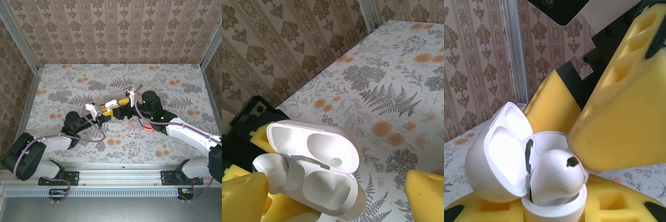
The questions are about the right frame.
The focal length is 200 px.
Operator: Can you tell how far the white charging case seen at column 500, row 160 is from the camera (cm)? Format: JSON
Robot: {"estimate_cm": 5.8}
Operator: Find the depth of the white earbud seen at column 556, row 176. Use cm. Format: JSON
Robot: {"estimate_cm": 5.4}
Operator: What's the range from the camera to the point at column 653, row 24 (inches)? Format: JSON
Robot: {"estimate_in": 2.6}
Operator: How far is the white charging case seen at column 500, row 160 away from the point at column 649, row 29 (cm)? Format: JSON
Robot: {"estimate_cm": 6.4}
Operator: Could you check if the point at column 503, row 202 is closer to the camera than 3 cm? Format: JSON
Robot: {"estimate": false}
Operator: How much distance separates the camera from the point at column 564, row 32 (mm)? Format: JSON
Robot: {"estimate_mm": 719}
